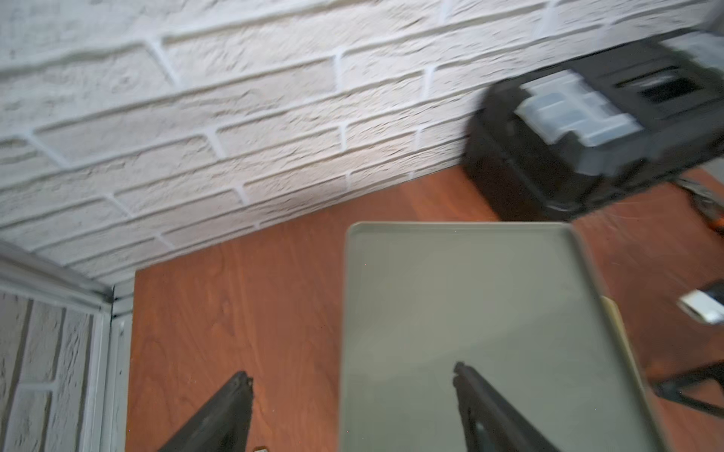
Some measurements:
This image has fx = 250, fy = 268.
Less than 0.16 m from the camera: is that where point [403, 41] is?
nope
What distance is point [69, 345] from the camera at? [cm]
38.3 cm
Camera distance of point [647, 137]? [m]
0.317 m
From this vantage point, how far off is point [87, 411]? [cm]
37.8 cm
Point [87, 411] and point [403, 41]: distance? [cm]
66.2 cm
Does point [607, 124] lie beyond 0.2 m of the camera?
yep
